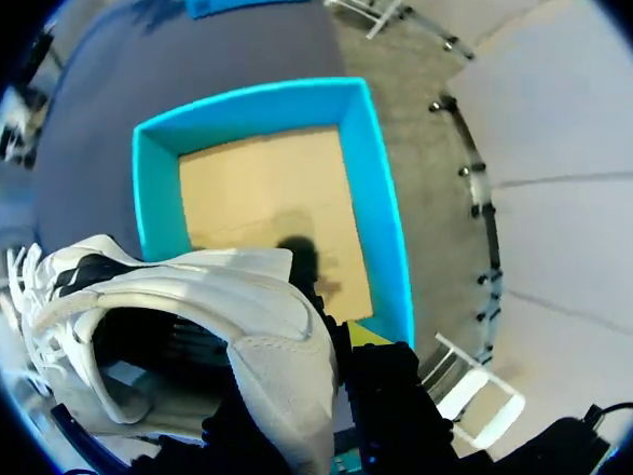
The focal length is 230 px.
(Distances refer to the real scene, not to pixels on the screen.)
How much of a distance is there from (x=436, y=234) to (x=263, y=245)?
1.239 metres

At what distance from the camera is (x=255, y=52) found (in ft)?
1.101

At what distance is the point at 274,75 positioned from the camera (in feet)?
1.138

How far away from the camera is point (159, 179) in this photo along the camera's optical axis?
0.254 m

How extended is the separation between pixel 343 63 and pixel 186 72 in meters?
0.328

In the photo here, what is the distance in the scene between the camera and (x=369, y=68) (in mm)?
1154

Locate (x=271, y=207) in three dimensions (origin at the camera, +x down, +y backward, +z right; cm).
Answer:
(-4.8, -36.0, -7.3)

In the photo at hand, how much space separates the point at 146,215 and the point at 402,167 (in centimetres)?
128.5

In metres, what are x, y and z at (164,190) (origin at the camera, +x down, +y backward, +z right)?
(-0.067, -0.269, -0.220)

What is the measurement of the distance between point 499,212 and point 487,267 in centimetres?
45.8

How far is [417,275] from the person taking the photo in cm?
127.7

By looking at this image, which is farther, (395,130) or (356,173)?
(395,130)

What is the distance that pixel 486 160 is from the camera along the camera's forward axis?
113.8cm

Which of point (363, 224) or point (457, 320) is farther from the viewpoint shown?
point (457, 320)

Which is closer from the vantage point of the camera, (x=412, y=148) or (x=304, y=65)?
(x=304, y=65)

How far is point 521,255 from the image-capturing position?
1058 millimetres

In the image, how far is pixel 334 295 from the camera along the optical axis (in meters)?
0.384
